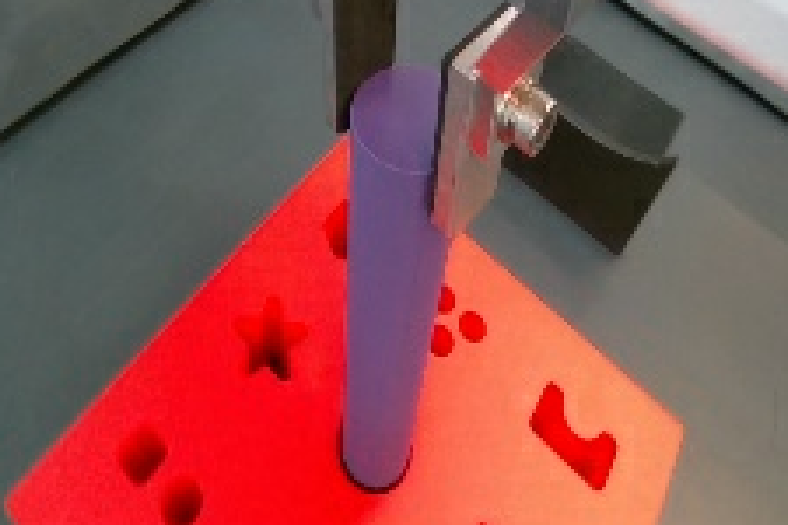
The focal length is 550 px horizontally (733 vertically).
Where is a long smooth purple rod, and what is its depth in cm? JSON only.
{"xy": [397, 253], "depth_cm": 15.6}
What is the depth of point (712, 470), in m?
0.328
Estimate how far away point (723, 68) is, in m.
0.512
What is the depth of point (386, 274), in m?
0.162
